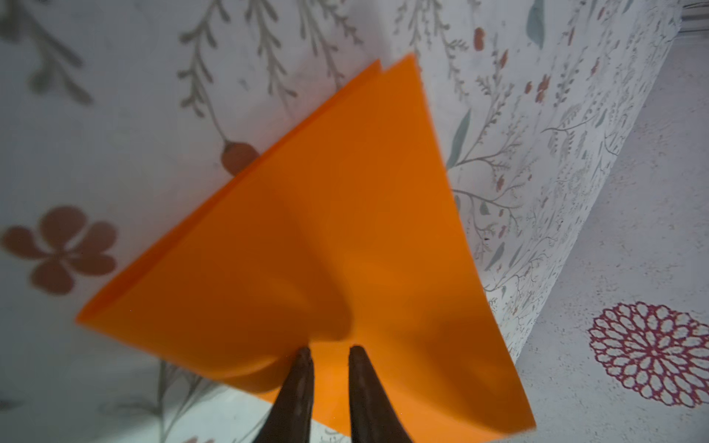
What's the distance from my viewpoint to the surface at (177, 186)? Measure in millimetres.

about 58 mm

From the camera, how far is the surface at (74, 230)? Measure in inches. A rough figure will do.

about 2 in

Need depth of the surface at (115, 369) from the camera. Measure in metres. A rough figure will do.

about 0.06 m

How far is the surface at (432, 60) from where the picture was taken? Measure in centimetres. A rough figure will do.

about 9 cm

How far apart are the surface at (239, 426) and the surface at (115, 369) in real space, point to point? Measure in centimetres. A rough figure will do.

about 6 cm

